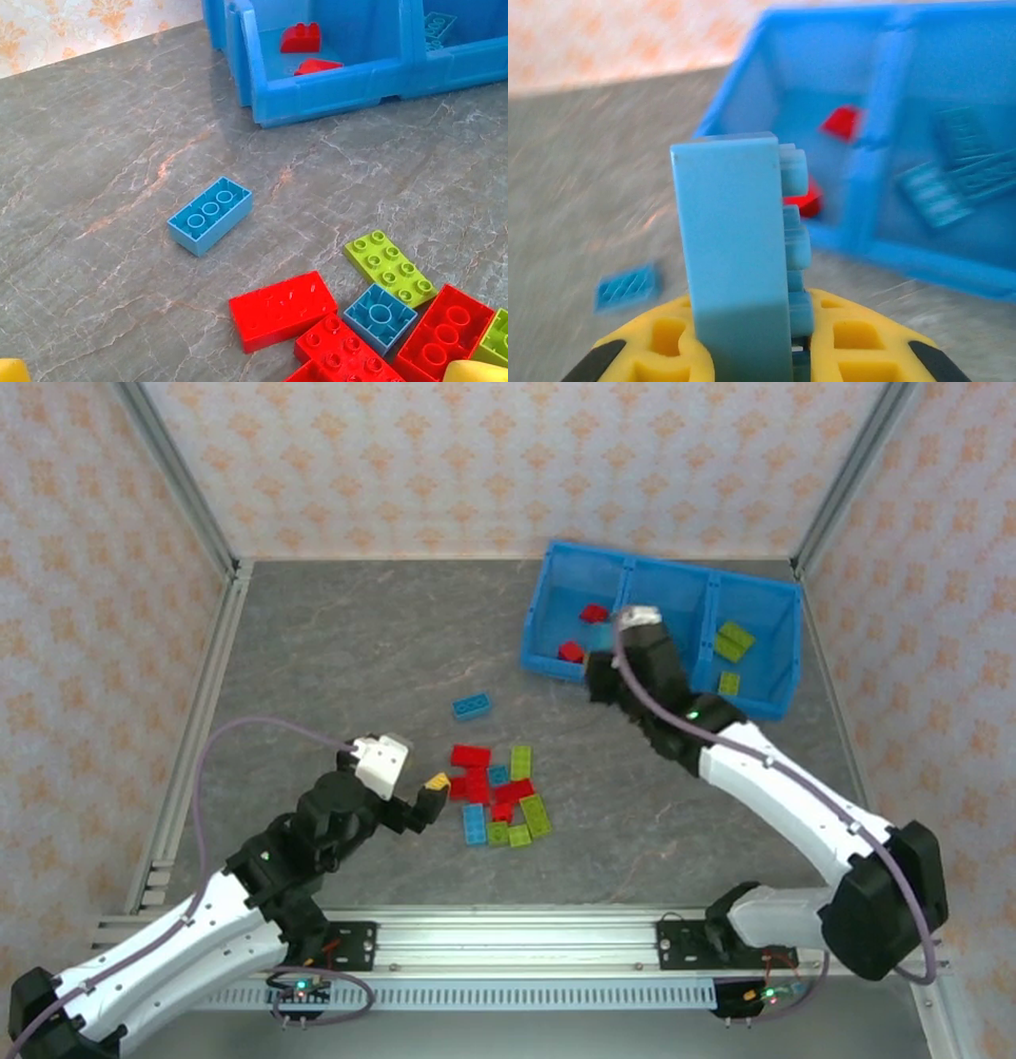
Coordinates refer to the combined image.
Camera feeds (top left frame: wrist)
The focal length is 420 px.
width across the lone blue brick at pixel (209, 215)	0.037 meters
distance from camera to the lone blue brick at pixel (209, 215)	0.313 meters
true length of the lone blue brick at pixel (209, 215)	0.068 meters
